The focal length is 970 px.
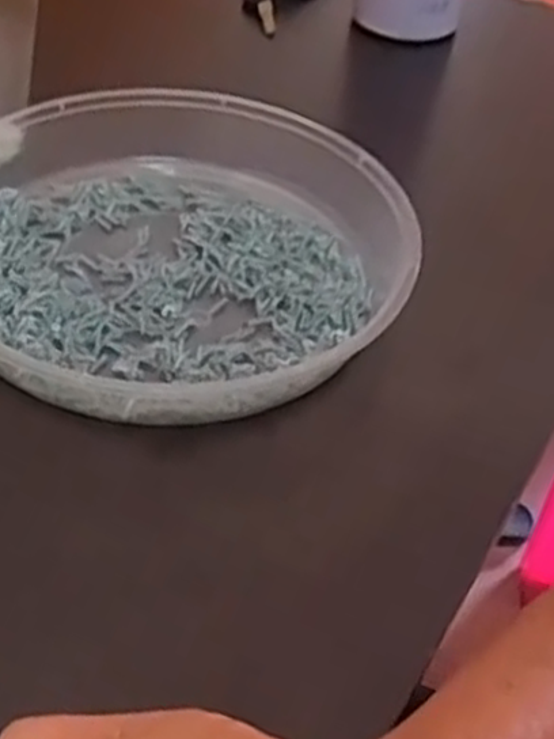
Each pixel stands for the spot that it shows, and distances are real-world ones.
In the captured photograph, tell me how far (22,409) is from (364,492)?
14.7 cm

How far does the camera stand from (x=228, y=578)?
36.3 centimetres

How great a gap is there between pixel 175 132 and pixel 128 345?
17.2 cm

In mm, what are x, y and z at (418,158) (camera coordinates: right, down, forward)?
(106, -163, 799)

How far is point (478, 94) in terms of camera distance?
0.759 metres

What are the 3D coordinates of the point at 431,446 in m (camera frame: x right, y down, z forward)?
(0.064, 0.033, 0.425)

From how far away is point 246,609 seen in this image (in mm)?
353

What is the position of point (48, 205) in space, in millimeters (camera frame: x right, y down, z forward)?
(-123, -87, 515)

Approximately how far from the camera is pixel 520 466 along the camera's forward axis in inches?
16.67

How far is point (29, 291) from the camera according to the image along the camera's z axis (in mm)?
460

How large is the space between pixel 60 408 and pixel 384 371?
148 millimetres

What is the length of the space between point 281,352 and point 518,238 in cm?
45.2

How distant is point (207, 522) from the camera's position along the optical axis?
1.249ft

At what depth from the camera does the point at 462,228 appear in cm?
84.1

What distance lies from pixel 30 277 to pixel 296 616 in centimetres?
22.2

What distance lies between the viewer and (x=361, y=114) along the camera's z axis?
77.2 centimetres

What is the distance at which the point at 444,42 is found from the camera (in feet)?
2.387

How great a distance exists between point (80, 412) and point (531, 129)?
485 millimetres
